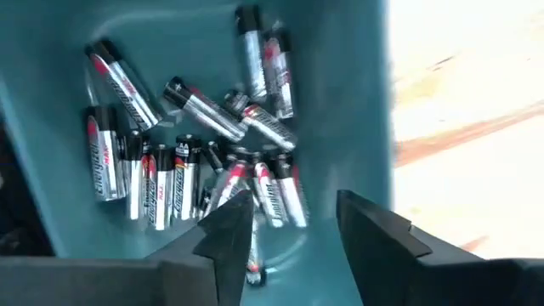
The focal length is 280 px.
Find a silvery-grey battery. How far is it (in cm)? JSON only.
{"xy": [103, 53], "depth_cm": 13.7}
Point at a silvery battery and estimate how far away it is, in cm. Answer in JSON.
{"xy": [161, 158], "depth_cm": 15.5}
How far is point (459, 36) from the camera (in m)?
0.189
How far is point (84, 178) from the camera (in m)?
0.140
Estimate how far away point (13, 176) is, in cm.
13.9
